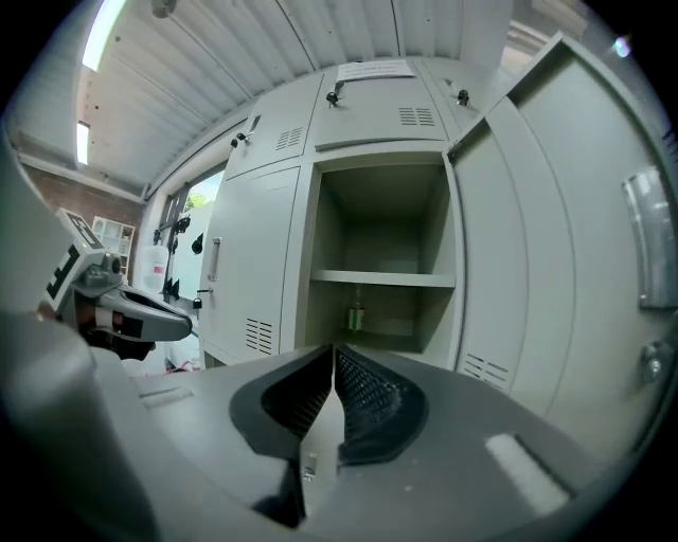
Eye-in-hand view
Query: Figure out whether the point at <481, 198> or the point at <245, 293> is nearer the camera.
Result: The point at <481, 198>, I think.
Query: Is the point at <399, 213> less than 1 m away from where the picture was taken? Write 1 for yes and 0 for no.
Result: 1
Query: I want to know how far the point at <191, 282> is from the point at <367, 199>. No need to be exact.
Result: 2.26 m or so.
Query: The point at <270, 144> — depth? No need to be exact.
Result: About 0.33 m from the camera.
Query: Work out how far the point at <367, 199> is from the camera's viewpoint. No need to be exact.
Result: 0.46 m or so.
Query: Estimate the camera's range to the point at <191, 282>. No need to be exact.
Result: Roughly 1.58 m.
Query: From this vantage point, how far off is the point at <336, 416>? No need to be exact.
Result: It's roughly 0.21 m from the lens.
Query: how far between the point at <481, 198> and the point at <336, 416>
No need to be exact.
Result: Roughly 0.40 m.
